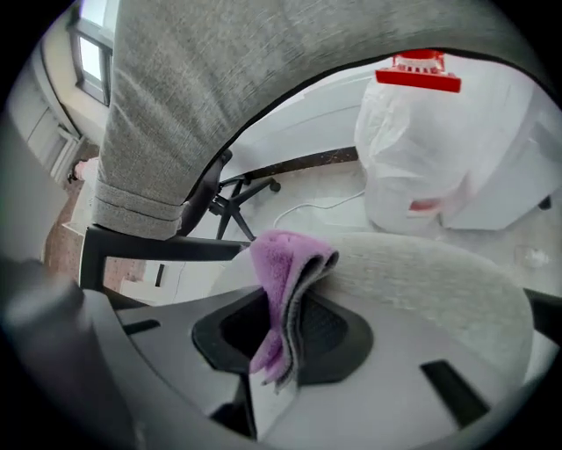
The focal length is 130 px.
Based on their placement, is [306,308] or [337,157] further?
[337,157]

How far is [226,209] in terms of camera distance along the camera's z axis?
0.847 m

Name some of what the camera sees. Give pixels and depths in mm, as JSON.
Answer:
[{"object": "purple cloth", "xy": [288, 268], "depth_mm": 93}]

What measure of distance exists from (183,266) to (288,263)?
1880mm

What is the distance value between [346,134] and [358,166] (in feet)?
0.621

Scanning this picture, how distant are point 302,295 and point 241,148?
937 mm

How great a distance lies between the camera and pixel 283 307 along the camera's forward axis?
8.8cm

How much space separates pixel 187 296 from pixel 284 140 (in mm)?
1665

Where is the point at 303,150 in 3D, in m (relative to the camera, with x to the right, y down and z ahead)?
(0.109, -0.396, 0.686)

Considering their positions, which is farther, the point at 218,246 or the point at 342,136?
the point at 342,136

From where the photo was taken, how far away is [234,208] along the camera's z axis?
2.833 feet

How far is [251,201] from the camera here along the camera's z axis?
1.024 meters

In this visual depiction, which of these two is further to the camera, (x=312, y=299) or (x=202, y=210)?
(x=202, y=210)

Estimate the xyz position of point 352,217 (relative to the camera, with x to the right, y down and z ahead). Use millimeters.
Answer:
(304, -18, 549)

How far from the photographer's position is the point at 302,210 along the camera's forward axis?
719 millimetres

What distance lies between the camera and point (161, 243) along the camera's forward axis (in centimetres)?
14.6

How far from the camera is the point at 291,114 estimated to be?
19.60 inches

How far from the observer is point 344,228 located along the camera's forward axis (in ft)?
1.816
